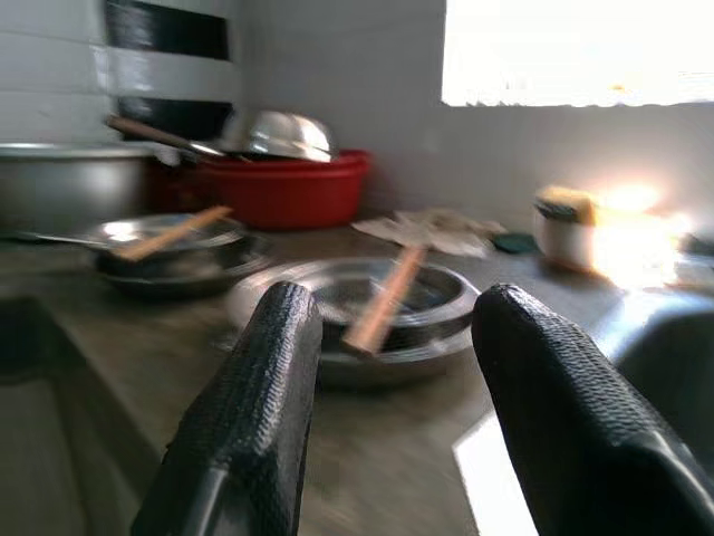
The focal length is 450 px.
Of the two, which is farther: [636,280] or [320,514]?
[636,280]

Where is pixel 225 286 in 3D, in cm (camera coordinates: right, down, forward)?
(-12.4, 2.2, 42.1)

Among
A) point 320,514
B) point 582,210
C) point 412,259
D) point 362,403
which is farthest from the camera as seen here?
point 582,210

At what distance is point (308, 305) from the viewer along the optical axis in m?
0.091

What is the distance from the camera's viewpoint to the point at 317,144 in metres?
0.711

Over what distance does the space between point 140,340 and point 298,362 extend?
30.9 cm

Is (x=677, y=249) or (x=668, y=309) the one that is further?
(x=677, y=249)

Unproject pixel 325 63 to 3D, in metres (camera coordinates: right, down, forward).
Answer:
(-0.067, -0.392, 0.884)

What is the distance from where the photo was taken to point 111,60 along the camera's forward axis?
0.898 meters

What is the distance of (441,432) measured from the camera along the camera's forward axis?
0.241 m

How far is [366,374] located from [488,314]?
0.187 m

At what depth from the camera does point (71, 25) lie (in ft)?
2.798

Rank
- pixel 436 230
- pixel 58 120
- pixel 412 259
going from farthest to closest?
1. pixel 58 120
2. pixel 436 230
3. pixel 412 259

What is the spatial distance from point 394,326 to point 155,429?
144mm

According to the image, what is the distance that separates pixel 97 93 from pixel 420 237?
72.5 cm

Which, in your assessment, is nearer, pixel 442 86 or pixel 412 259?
pixel 412 259

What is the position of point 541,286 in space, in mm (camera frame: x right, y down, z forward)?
(191, 25, 471)

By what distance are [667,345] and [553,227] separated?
16.9cm

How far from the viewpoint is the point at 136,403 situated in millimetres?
263

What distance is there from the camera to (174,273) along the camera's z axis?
0.409 metres

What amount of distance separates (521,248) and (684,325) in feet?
0.685

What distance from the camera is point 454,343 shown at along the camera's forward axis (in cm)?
28.6

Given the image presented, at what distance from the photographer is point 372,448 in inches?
8.97
